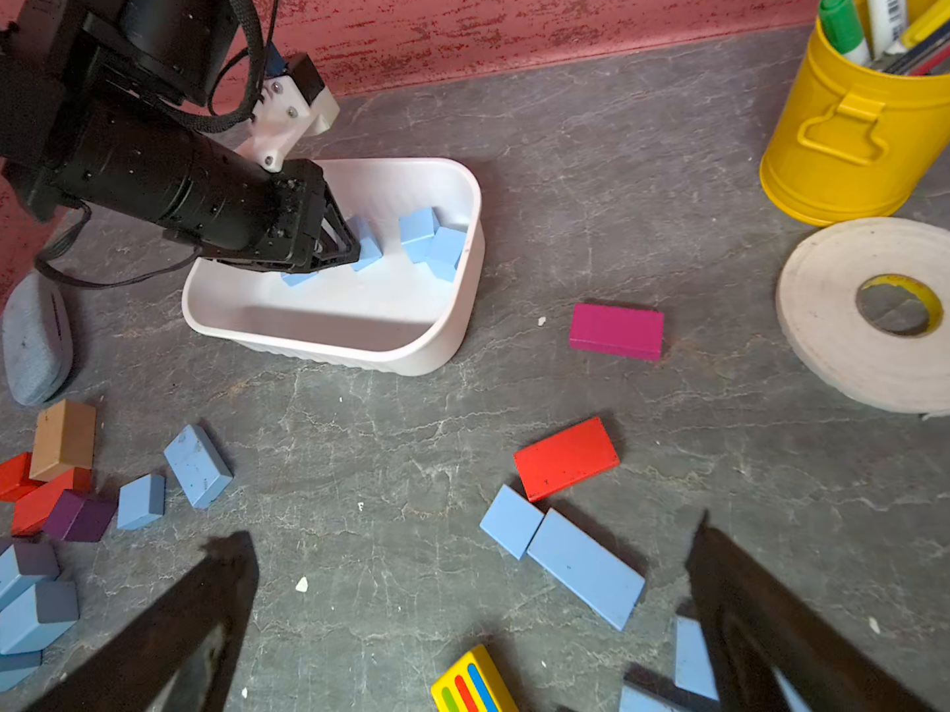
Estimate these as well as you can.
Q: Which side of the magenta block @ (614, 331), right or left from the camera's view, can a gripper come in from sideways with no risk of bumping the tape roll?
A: Left.
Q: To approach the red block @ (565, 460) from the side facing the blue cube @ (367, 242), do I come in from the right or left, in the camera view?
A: Left.
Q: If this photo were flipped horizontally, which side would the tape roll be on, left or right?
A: Left.
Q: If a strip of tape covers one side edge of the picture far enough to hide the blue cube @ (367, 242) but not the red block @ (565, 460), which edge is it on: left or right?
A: Left.
